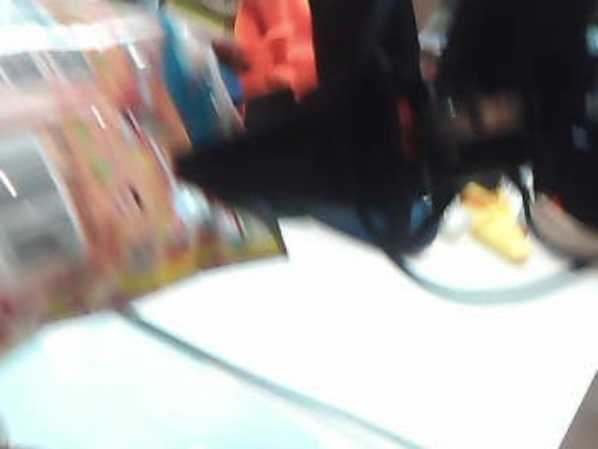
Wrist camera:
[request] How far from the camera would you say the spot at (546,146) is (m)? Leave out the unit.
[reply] 0.340
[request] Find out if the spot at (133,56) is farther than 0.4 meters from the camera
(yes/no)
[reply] No
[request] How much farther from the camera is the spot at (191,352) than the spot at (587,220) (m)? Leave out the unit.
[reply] 0.169
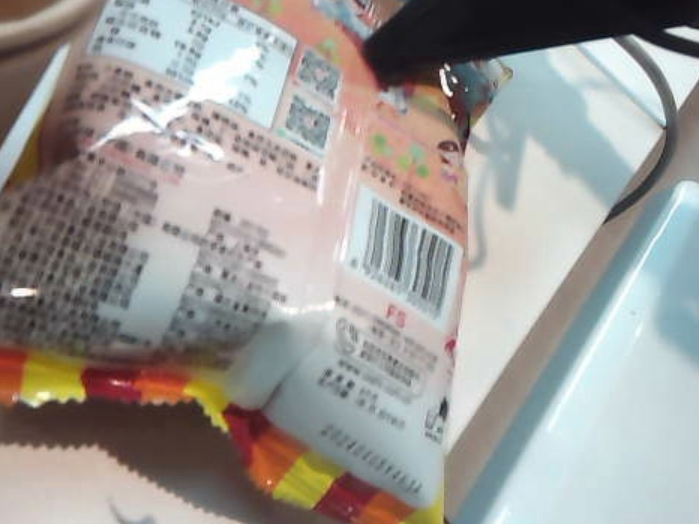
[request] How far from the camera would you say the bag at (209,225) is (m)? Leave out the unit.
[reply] 0.144
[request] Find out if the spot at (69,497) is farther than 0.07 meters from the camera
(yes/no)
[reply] Yes
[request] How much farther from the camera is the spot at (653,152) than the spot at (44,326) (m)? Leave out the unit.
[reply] 0.255
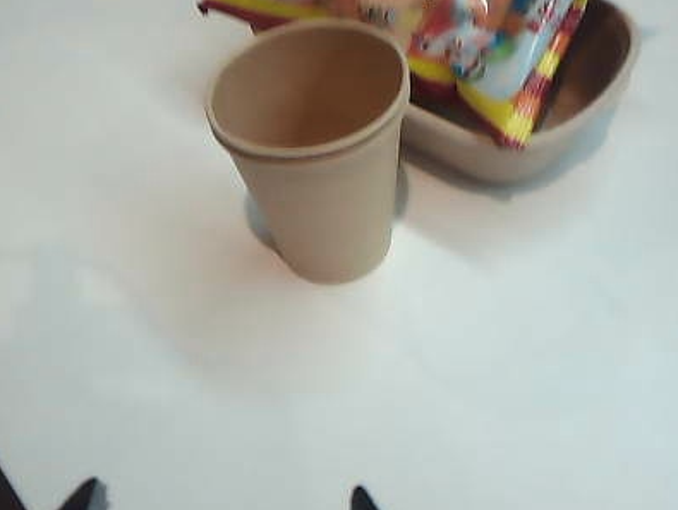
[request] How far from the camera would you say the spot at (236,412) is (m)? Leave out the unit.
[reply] 0.321
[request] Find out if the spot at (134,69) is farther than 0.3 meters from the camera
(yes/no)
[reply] Yes
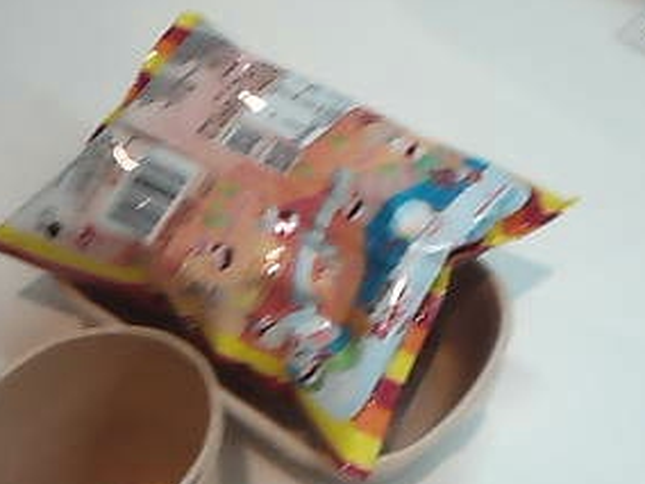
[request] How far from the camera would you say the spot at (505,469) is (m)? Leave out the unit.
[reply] 0.408
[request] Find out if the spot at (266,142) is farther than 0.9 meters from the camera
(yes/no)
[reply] No
